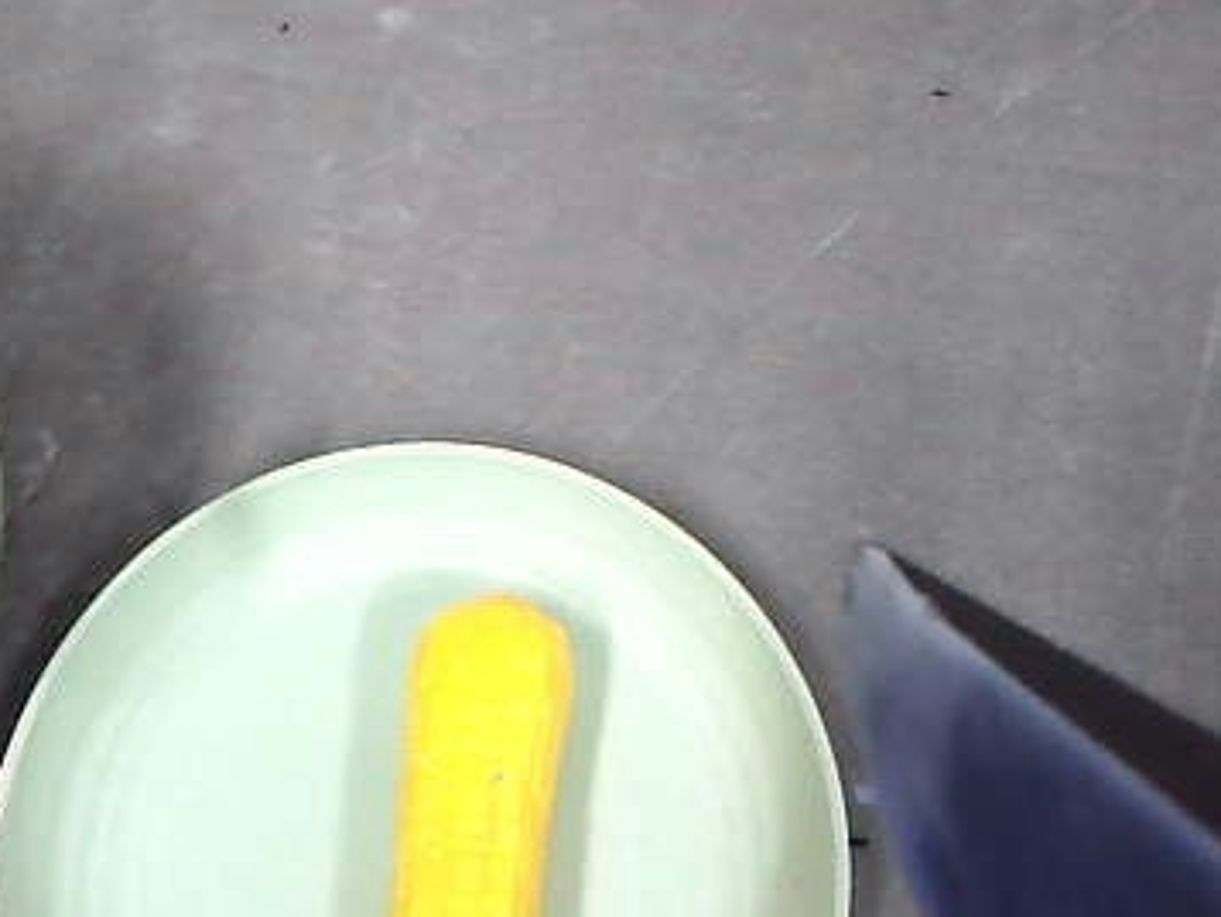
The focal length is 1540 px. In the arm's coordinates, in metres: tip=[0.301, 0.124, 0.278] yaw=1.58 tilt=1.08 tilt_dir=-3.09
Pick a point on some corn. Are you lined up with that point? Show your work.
Corn: pixel (490, 665)
Where the gripper would land if lowered vertically: below the picture
Error right in the picture ≈ 0.007 m
Error up in the picture ≈ 0.101 m
Picture right, in the arm's axes = (cos(yaw), sin(yaw)) = (cos(1.58), sin(1.58)) = (-0.009, 1.000)
Picture up, in the arm's axes = (-sin(yaw), cos(yaw)) = (-1.000, -0.009)
Move = error right * picture right + error up * picture up = 0.007 * (-0.009, 1.000) + 0.101 * (-1.000, -0.009) = (-0.101, 0.006) m
Target = tip + move = (0.301, 0.124) + (-0.101, 0.006) = (0.200, 0.130) m
Distance to move = sqrt((-0.101)^2 + 0.006^2) = 0.101 m
Lined up (within 0.02 m)? 0.101 >= 0.02, so no
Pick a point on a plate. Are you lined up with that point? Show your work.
Plate: pixel (196, 798)
Where the gripper would land if lowered vertically: below the picture
Error right in the picture ≈ -0.068 m
Error up in the picture ≈ 0.087 m
Picture right, in the arm's axes = (cos(yaw), sin(yaw)) = (cos(1.58), sin(1.58)) = (-0.009, 1.000)
Picture up, in the arm's axes = (-sin(yaw), cos(yaw)) = (-1.000, -0.009)
Move = error right * picture right + error up * picture up = -0.068 * (-0.009, 1.000) + 0.087 * (-1.000, -0.009) = (-0.086, -0.069) m
Target = tip + move = (0.301, 0.124) + (-0.086, -0.069) = (0.215, 0.055) m
Distance to move = sqrt((-0.086)^2 + (-0.069)^2) = 0.110 m
Lined up (within 0.02 m)? 0.110 >= 0.02, so no
